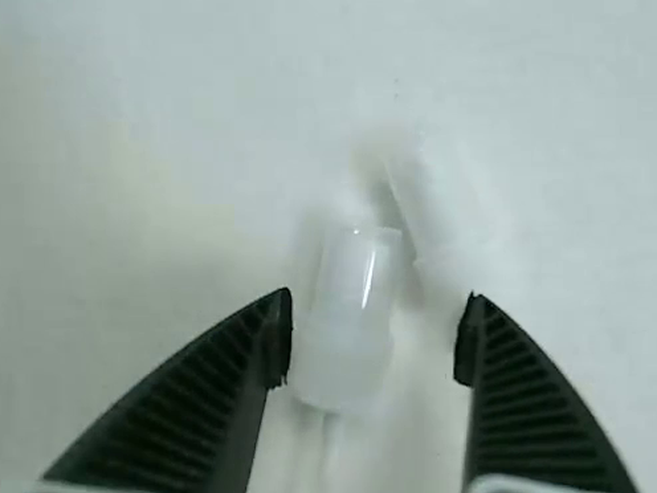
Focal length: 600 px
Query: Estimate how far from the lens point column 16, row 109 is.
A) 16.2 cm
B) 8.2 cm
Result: A
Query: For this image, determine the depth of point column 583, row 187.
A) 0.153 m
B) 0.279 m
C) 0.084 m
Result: A
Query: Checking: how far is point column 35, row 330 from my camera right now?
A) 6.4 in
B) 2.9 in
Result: A
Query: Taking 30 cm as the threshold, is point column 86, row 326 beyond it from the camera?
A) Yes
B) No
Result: B
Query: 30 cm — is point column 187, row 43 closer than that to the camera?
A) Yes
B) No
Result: A
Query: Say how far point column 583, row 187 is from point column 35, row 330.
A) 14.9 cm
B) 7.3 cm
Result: A
